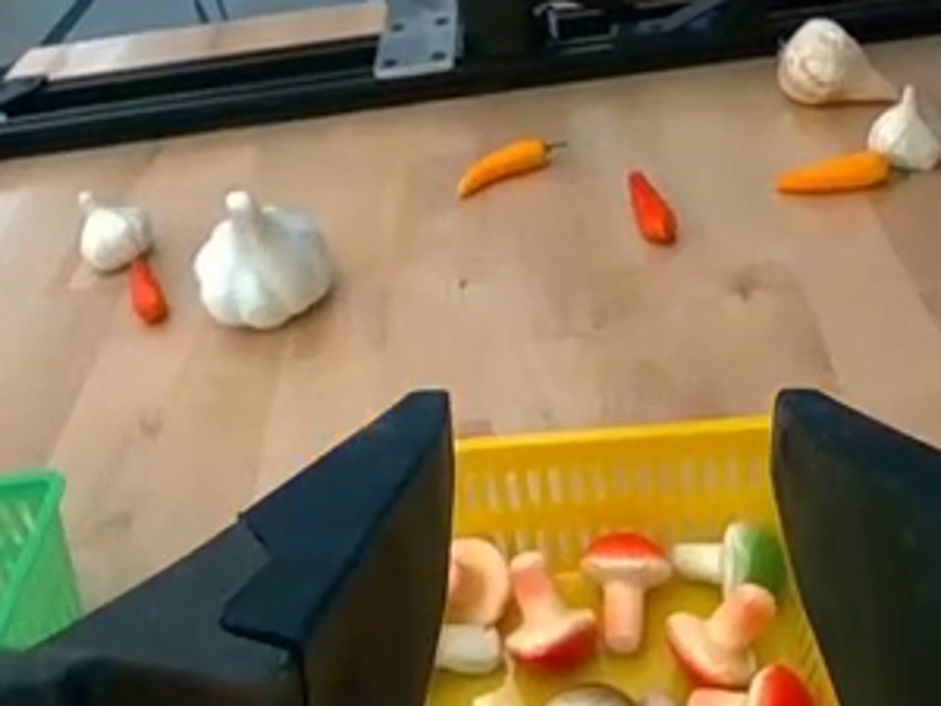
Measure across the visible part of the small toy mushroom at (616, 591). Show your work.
True size: about 3.0 cm
Edge pixels: (603, 624), (641, 534)
Size in pixels = sqrt((641 - 603)^2 + (624 - 534)^2) = 98 px
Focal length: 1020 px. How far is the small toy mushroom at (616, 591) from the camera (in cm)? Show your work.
Distance from the camera = focal length * true size / size in pixels = 1020 * 3.0 / 98 = 31.2 cm
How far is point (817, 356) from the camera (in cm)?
41.6
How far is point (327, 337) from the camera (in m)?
0.47
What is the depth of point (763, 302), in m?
0.45
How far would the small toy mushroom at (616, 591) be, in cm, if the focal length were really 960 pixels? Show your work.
Distance from the camera = focal length * true size / size in pixels = 960 * 3.0 / 98 = 29.4 cm
